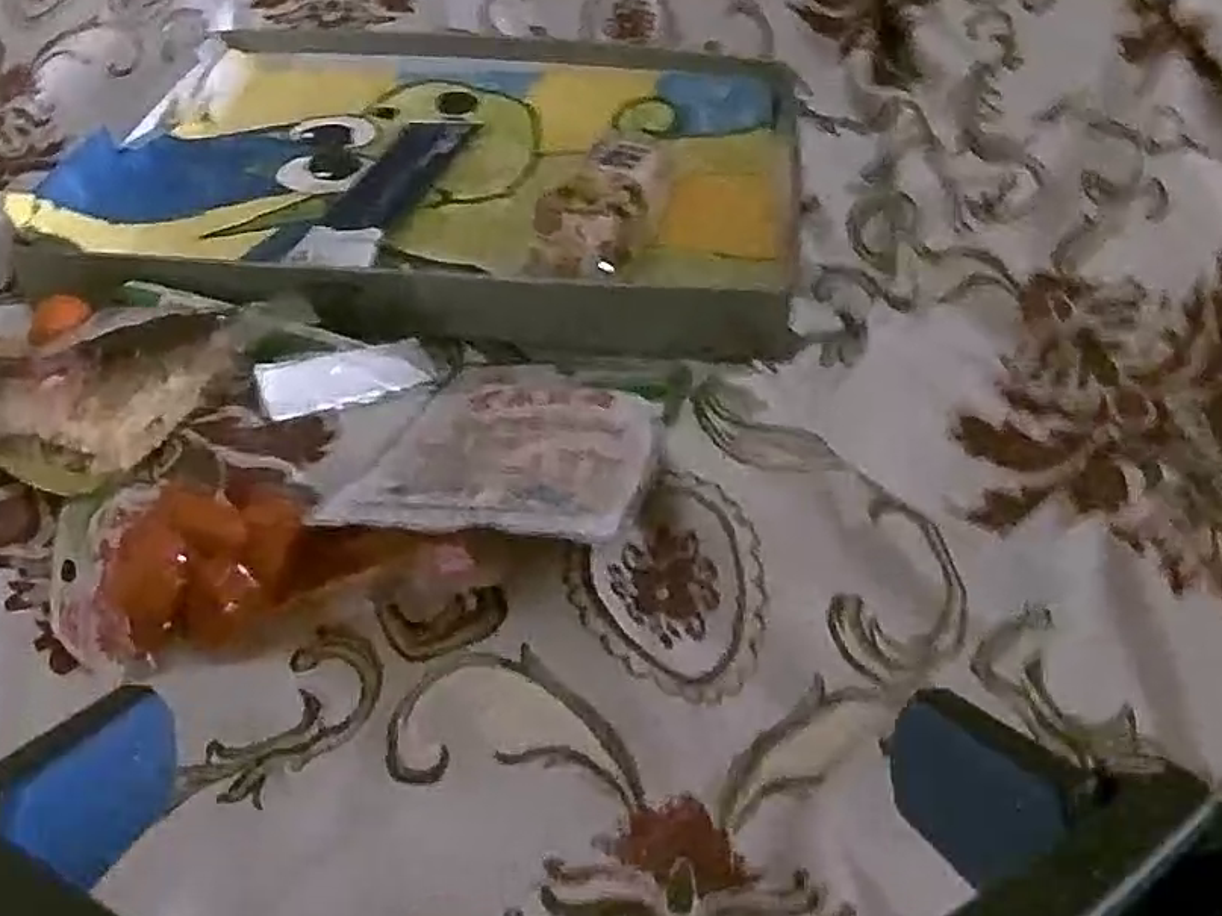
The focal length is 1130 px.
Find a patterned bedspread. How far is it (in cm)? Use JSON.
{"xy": [1204, 417], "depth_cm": 35.2}
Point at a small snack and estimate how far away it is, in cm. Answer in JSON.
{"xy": [598, 218], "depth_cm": 47.5}
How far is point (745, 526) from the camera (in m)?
0.346
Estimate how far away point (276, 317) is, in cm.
42.7
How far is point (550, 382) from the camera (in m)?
0.439
